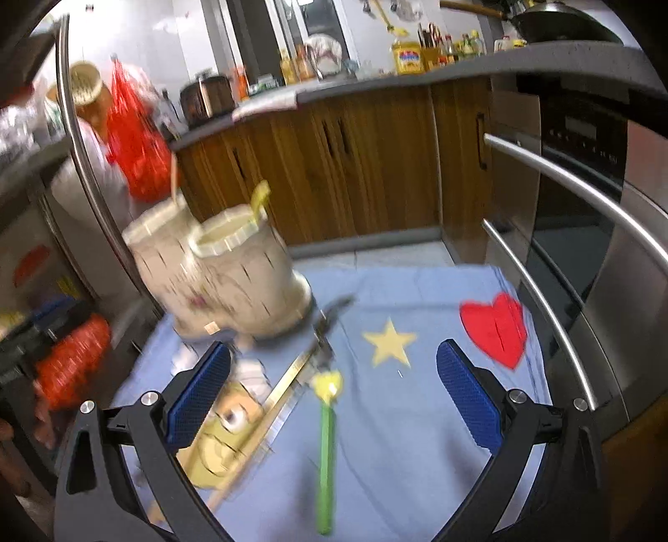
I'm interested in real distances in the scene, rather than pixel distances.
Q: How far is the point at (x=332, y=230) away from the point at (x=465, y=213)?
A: 622 mm.
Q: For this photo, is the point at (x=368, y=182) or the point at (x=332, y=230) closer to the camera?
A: The point at (x=368, y=182).
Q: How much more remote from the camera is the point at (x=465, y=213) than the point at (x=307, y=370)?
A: 541 mm.
